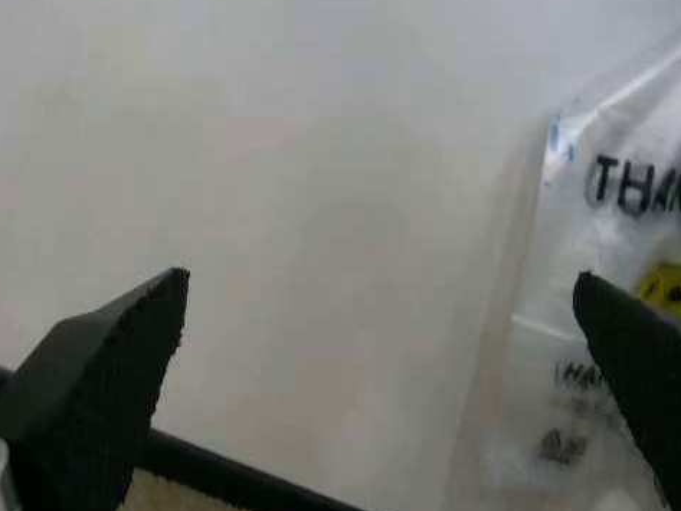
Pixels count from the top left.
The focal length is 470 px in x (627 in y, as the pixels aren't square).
How far from the camera would you say the spot at pixel <503, 400> is?
Answer:
Approx. 0.457 metres
How far from the camera would you say the spot at pixel <334, 398> is?
Answer:
Approx. 0.539 metres
How far from the camera would you say the spot at pixel <444, 187> is?
Answer:
Approx. 0.466 metres
How far from the camera would you say the spot at pixel <3, 220> is?
Answer:
Approx. 0.518 metres
